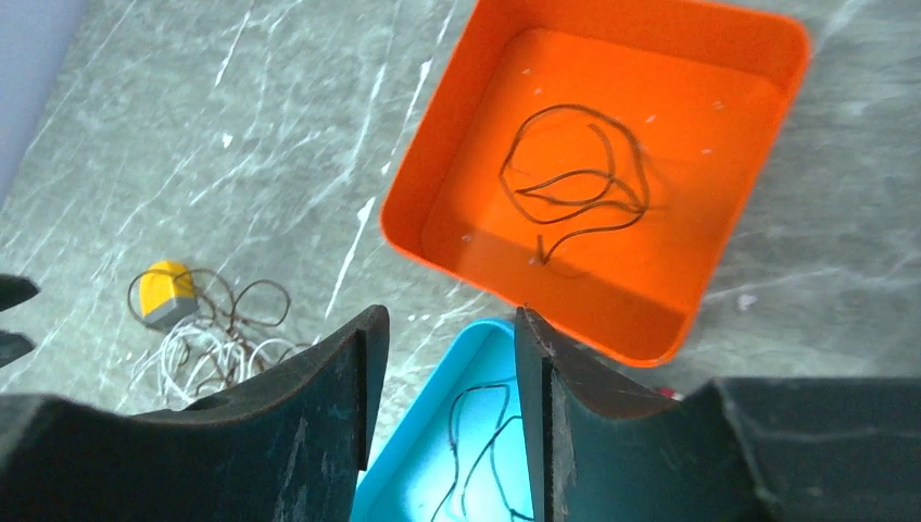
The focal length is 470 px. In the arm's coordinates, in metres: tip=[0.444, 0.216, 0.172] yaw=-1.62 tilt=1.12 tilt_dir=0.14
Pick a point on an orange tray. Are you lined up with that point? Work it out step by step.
Orange tray: at (689, 67)
Going straight down, the gripper lands at: (553, 339)
Offset right in the image ~ 0.091 m
Offset up in the image ~ 0.164 m
Image right, in the arm's axes = (cos(yaw), sin(yaw)) = (cos(-1.62), sin(-1.62)) = (-0.049, -0.999)
Image up, in the arm's axes = (-sin(yaw), cos(yaw)) = (0.999, -0.049)
Move = offset right * image right + offset up * image up = 0.091 * (-0.049, -0.999) + 0.164 * (0.999, -0.049) = (0.159, -0.099) m
Target = tip + move = (0.444, 0.216) + (0.159, -0.099) = (0.603, 0.117) m
Length of the move = sqrt(0.159**2 + (-0.099)**2) = 0.187 m
Lined up (within 0.02 m)? 0.187 >= 0.02, so no
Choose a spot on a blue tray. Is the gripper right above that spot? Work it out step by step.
Blue tray: at (404, 484)
Going straight down, the gripper lands at: (553, 339)
Offset right in the image ~ -0.103 m
Offset up in the image ~ -0.094 m
Image right, in the arm's axes = (cos(yaw), sin(yaw)) = (cos(-1.62), sin(-1.62)) = (-0.049, -0.999)
Image up, in the arm's axes = (-sin(yaw), cos(yaw)) = (0.999, -0.049)
Move = offset right * image right + offset up * image up = -0.103 * (-0.049, -0.999) + (-0.094) * (0.999, -0.049) = (-0.089, 0.108) m
Target = tip + move = (0.444, 0.216) + (-0.089, 0.108) = (0.355, 0.324) m
Length of the move = sqrt((-0.089)**2 + 0.108**2) = 0.140 m
Lined up (within 0.02 m)? 0.140 >= 0.02, so no
